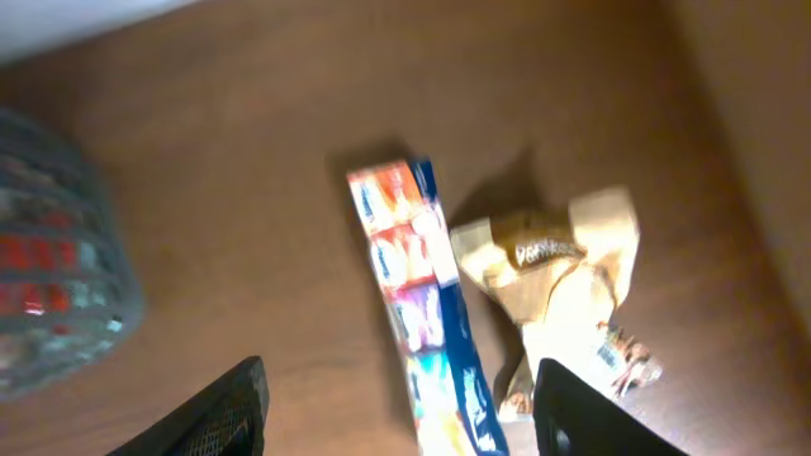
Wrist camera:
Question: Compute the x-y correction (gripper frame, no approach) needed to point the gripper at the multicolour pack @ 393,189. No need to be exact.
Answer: Go 1 centimetre left and 5 centimetres down.

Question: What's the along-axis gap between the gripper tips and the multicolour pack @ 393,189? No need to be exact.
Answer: Looks like 26 centimetres.

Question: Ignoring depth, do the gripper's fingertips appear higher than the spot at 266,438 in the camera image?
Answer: Yes.

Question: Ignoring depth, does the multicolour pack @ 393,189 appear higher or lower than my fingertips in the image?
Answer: In the image, the multicolour pack @ 393,189 appears higher than the fingertips.

